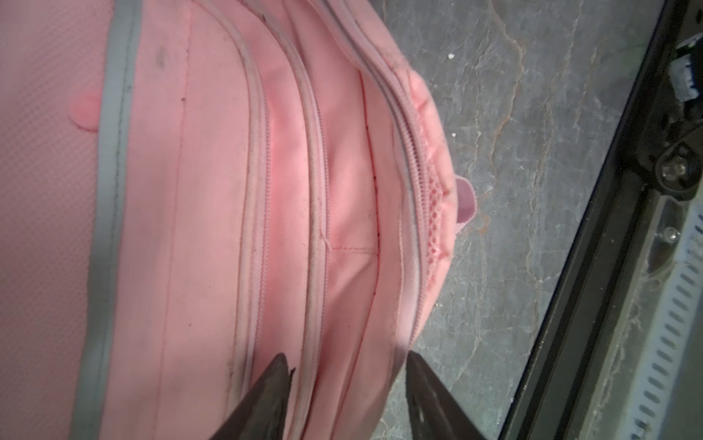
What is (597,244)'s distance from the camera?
0.669 ft

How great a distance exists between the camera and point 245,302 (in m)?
0.108

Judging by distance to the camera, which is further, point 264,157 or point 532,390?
point 532,390

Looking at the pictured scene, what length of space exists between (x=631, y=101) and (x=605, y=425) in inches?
10.03

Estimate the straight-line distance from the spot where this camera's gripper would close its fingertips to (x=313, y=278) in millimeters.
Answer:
37

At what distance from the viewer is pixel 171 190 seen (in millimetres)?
105

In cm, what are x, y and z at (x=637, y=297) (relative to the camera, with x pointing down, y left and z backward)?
(5.7, -23.8, -20.2)

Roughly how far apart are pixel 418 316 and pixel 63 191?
0.148 m

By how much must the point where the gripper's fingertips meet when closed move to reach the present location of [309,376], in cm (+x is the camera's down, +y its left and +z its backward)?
(1.4, 1.7, -1.7)

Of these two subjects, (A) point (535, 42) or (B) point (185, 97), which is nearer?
(B) point (185, 97)

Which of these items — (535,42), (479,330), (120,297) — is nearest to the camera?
(120,297)

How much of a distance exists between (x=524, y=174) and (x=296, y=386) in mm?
212

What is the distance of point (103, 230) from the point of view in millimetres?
99

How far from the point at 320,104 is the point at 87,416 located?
0.156 meters

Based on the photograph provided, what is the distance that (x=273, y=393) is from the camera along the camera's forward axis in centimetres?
7.4

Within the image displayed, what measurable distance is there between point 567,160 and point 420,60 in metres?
0.144

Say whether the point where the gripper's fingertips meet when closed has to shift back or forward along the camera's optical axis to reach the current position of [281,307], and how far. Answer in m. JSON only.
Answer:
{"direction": "forward", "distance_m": 0.018}

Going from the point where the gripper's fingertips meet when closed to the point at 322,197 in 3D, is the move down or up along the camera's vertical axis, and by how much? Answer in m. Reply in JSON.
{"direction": "up", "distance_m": 0.063}

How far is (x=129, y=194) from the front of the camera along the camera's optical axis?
102mm

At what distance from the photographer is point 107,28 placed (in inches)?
4.08

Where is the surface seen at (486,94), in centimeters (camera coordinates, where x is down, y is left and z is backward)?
(-9.5, -10.8, -19.4)

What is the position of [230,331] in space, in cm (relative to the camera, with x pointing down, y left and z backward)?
(4.3, 5.1, -10.5)

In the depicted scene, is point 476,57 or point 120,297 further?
point 476,57

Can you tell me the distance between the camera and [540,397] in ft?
0.613

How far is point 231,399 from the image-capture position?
0.106 metres

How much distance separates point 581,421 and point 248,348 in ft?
0.837

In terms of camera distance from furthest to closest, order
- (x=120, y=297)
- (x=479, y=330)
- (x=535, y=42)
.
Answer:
(x=535, y=42)
(x=479, y=330)
(x=120, y=297)
